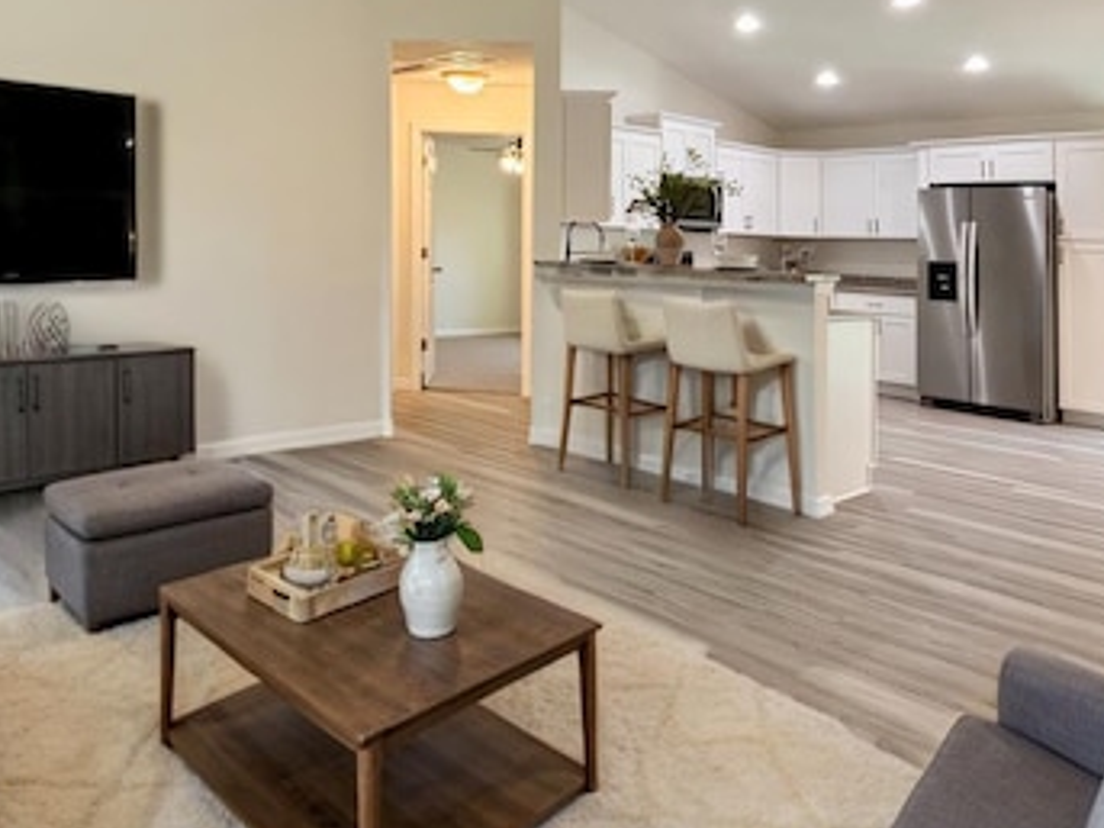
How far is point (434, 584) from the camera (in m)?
2.229
